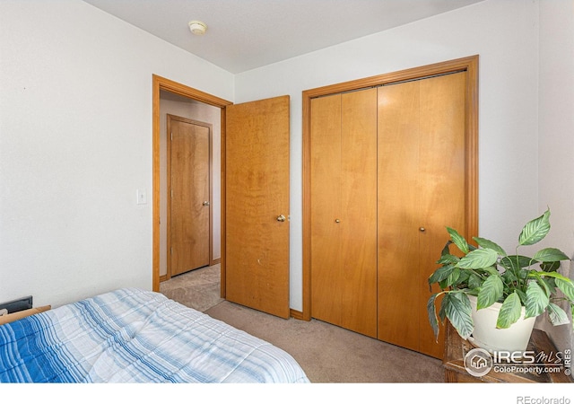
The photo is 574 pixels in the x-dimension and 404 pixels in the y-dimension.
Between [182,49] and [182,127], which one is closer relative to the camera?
[182,49]

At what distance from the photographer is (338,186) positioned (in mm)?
2393

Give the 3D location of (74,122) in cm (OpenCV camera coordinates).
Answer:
(-137, -51, 176)

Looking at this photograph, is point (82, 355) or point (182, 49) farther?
point (182, 49)

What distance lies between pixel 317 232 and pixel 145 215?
1463 mm

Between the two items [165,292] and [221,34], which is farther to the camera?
[165,292]

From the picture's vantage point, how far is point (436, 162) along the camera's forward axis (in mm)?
1971

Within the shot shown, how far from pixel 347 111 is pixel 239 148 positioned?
115cm

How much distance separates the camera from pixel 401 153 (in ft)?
6.88

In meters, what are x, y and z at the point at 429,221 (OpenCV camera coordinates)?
(1.04, 0.14, 2.01)

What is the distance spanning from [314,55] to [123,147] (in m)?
1.79

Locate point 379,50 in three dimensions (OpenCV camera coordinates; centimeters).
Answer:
(73, -120, 216)

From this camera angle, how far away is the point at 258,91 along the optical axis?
2.84 m

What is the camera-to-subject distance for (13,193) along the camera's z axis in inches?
59.9

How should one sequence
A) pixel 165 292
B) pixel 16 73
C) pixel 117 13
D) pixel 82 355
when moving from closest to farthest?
pixel 82 355
pixel 16 73
pixel 117 13
pixel 165 292

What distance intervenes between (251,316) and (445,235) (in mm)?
1868

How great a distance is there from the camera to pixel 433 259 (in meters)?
1.99

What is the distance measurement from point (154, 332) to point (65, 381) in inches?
12.8

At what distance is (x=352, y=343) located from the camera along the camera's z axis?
220cm

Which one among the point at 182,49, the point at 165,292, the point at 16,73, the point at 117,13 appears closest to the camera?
the point at 16,73

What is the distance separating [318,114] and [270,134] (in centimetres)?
49

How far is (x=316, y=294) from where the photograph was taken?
101 inches

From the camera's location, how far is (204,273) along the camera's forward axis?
3.95m
